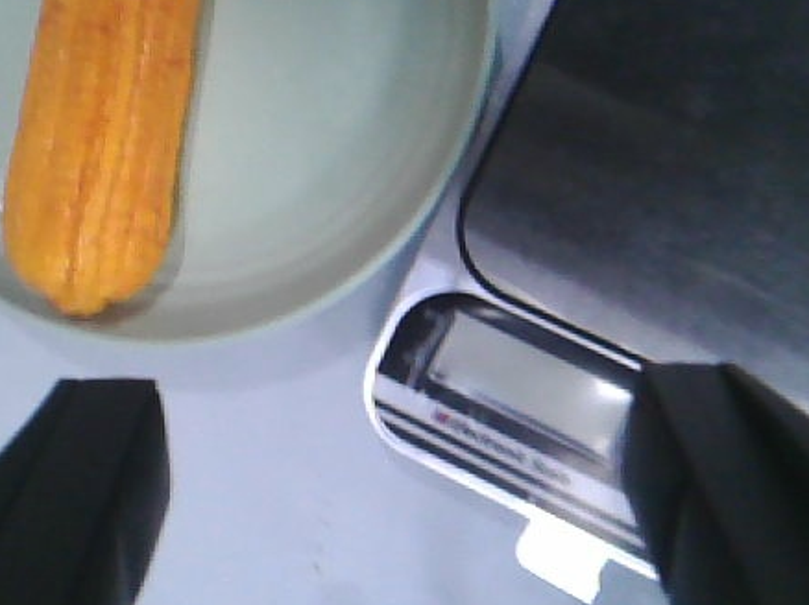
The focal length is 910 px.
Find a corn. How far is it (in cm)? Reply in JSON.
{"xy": [98, 137], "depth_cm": 24.2}
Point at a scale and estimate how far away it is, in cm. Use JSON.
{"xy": [719, 166], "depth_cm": 22.2}
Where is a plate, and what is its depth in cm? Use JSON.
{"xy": [346, 37], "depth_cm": 26.7}
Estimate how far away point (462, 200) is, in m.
0.235
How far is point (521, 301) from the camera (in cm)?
23.4
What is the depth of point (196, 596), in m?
0.298
